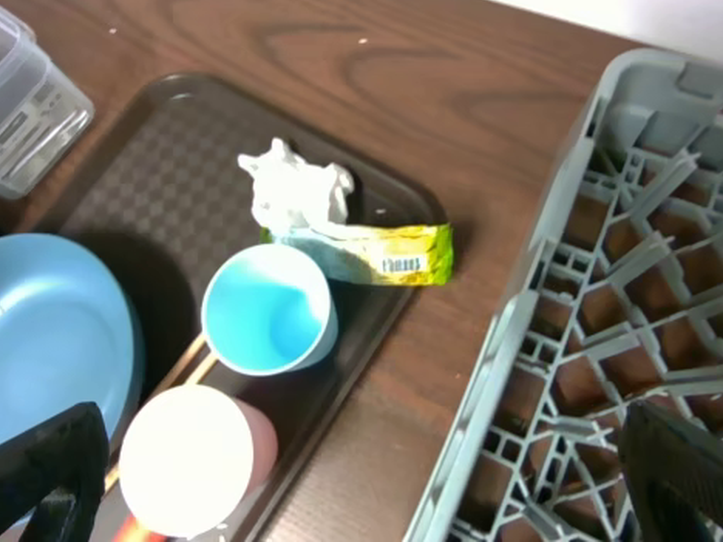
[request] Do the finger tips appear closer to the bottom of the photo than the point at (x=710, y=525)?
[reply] no
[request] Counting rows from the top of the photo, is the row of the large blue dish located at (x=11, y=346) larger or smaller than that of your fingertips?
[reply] smaller
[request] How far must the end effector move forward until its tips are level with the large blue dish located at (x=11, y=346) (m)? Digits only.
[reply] 0.26
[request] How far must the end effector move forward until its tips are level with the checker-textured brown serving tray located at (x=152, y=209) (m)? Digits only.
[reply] 0.33
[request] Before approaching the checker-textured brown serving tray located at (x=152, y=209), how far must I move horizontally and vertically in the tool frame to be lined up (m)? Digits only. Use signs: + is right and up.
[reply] [-0.18, -0.06]
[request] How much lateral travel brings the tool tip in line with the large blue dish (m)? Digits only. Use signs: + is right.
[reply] -0.29
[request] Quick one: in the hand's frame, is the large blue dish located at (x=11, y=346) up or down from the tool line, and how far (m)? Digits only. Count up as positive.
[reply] -0.16
